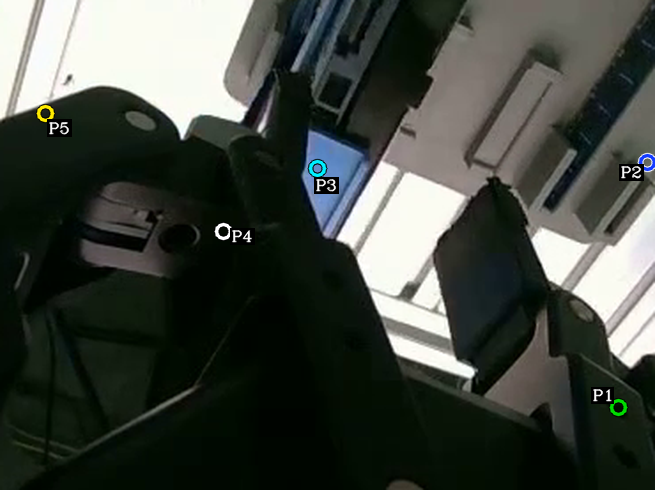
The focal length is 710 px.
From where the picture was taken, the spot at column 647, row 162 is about 34 cm away.
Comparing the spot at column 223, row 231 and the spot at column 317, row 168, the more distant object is the spot at column 317, row 168.
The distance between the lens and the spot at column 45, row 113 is 9 cm.
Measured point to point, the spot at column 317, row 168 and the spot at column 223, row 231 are 6 cm apart.
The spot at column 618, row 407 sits 9 cm from the camera.
